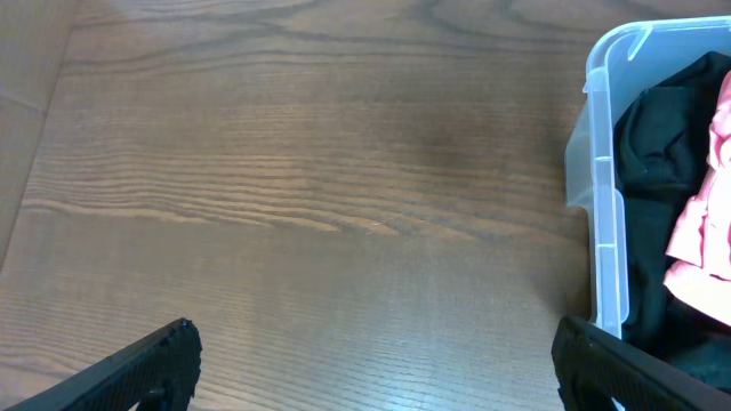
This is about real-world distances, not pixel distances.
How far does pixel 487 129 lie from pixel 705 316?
222 millimetres

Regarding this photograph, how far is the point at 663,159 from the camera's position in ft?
0.835

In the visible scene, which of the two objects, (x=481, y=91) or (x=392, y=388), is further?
(x=481, y=91)

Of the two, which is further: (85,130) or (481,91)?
(85,130)

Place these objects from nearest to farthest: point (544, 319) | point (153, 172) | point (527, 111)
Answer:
point (544, 319), point (527, 111), point (153, 172)

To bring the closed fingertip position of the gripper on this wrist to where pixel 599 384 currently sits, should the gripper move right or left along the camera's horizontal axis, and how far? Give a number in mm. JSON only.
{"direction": "right", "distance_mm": 49}

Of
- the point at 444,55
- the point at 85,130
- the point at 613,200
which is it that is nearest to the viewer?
the point at 613,200

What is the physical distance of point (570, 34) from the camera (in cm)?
36.9

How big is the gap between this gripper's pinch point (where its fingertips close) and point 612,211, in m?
0.177

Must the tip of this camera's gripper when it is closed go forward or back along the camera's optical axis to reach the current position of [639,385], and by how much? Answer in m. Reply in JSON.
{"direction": "back", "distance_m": 0.030}

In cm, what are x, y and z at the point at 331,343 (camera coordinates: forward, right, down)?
(36.2, -3.6, 13.4)

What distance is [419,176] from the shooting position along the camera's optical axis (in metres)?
0.376

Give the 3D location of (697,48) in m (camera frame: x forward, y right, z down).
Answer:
(0.230, 0.206, -0.099)

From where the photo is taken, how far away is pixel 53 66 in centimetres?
54.3

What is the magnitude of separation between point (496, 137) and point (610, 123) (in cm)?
15.2

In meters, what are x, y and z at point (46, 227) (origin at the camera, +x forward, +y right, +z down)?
(0.490, -0.430, 0.029)

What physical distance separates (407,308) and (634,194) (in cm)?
20.7

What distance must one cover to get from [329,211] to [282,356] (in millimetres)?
154

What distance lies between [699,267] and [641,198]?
0.187ft

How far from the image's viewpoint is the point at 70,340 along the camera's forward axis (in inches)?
17.36

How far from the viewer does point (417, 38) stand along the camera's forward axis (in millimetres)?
411

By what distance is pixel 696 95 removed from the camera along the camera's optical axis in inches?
9.46

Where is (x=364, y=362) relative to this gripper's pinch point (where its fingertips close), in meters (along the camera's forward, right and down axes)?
(0.255, -0.002, 0.114)

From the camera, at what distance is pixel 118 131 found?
493 millimetres

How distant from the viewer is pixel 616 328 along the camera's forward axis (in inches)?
7.55

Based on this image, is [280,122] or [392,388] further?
[280,122]

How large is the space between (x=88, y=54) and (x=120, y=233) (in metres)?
0.292
